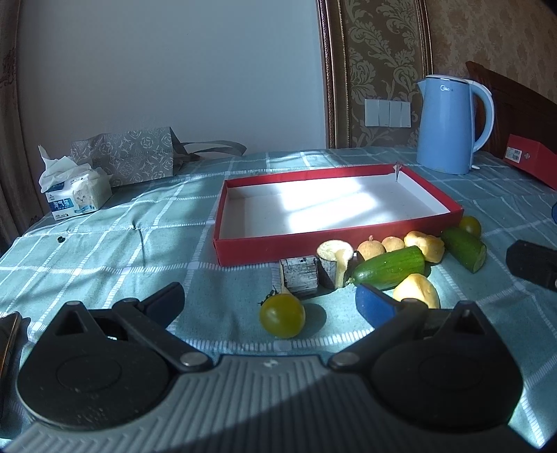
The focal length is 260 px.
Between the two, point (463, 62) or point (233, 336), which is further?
point (463, 62)

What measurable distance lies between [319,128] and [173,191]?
1.710 feet

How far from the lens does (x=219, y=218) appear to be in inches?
12.31

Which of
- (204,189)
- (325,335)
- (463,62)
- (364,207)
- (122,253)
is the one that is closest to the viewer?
(325,335)

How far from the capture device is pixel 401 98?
0.709 meters

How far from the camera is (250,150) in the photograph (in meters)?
0.827

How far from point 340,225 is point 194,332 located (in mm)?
221

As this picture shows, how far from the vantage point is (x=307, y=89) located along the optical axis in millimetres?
739

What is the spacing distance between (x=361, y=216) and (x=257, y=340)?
0.754 ft

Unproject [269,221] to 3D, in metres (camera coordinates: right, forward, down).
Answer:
(0.000, 0.349, 0.001)

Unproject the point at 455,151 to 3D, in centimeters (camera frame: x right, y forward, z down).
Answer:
(43.2, 47.5, -16.2)

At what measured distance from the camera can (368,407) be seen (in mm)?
42

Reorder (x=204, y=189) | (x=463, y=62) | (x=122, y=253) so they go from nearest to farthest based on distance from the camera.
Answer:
1. (x=122, y=253)
2. (x=204, y=189)
3. (x=463, y=62)

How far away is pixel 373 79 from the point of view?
0.681 metres

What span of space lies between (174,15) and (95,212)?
681 millimetres

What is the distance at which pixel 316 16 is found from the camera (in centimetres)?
62.2

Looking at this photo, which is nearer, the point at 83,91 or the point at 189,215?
the point at 189,215

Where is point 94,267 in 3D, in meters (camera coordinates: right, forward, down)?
(-0.229, 0.279, 0.061)

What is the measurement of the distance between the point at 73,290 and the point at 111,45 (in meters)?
0.865

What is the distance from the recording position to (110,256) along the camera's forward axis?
30.0 centimetres

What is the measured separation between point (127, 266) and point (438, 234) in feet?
1.278

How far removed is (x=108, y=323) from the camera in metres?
0.080

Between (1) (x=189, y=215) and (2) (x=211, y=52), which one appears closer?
(1) (x=189, y=215)
